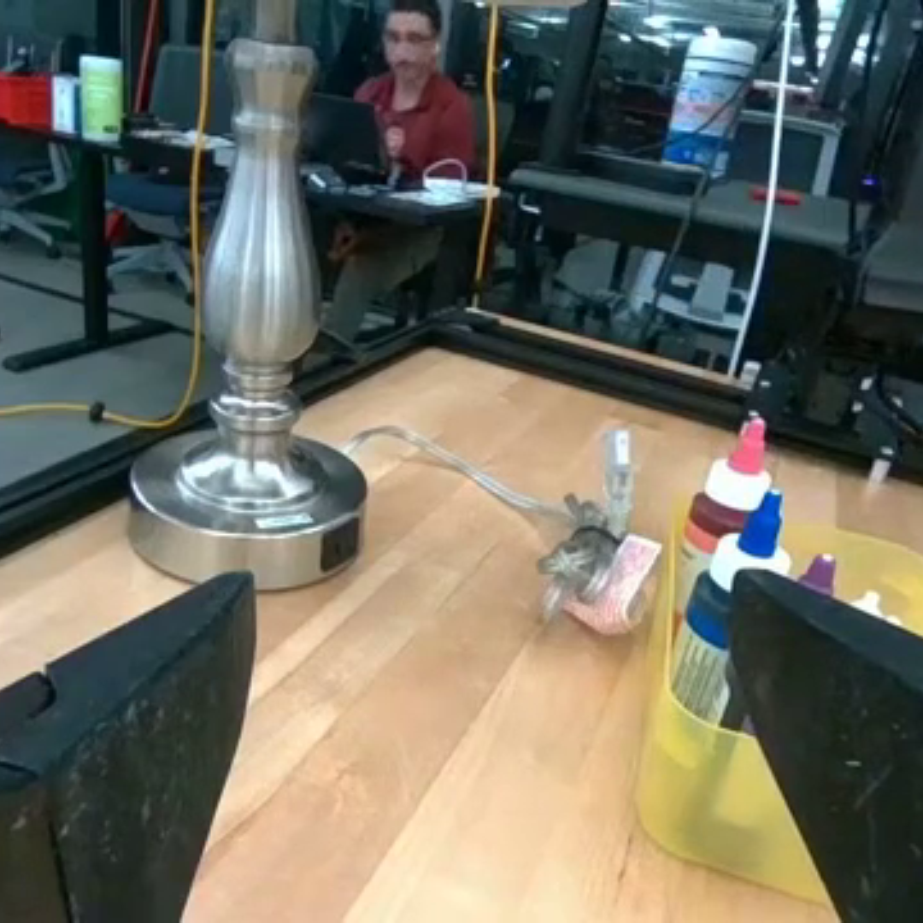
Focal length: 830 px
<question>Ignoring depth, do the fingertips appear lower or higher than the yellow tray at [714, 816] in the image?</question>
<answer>In the image, the fingertips appear higher than the yellow tray at [714, 816].</answer>
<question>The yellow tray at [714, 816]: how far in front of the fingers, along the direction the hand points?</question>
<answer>Close to 12.2 cm.</answer>
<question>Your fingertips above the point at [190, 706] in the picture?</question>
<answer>Yes.</answer>
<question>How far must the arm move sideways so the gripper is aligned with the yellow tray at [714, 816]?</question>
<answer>Something like 8.6 cm to the right.</answer>
